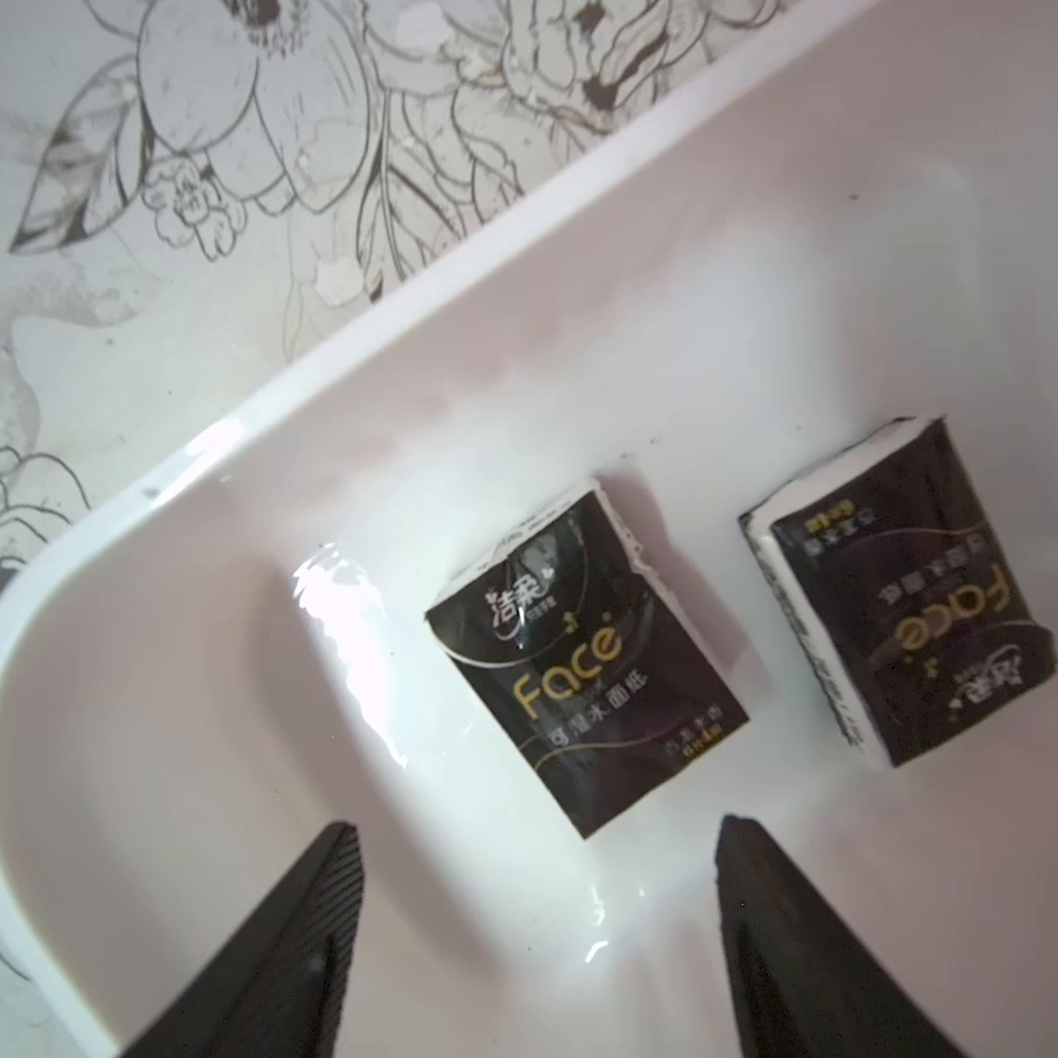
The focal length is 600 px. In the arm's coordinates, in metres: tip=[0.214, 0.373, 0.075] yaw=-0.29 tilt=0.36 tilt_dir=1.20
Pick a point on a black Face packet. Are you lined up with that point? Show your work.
Black Face packet: pixel (559, 626)
Where the gripper would land: (541, 739)
Gap right in the image ≈ 0.004 m
Gap up in the image ≈ 0.024 m
Image right, in the arm's axes = (cos(yaw), sin(yaw)) = (cos(-0.29), sin(-0.29)) = (0.958, -0.286)
Image up, in the arm's axes = (-sin(yaw), cos(yaw)) = (0.286, 0.958)
Move = gap right · image right + gap up · image up = 0.004 · (0.958, -0.286) + 0.024 · (0.286, 0.958) = (0.011, 0.022) m
Goal = tip + move = (0.214, 0.373) + (0.011, 0.022) = (0.225, 0.395) m
Distance to move = √(0.011² + 0.022²) = 0.025 m
Lined up (within 0.02 m)? 0.025 ≥ 0.02, so no
